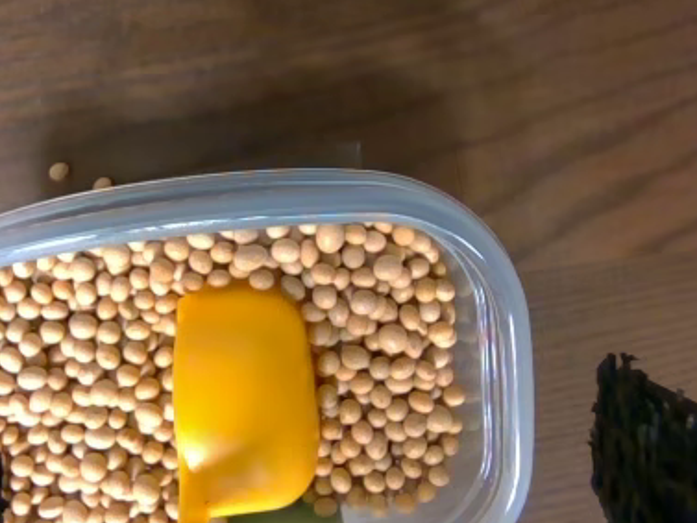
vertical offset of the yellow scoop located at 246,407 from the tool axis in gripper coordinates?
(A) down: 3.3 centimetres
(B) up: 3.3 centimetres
A

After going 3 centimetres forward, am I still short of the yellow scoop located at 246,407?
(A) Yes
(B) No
A

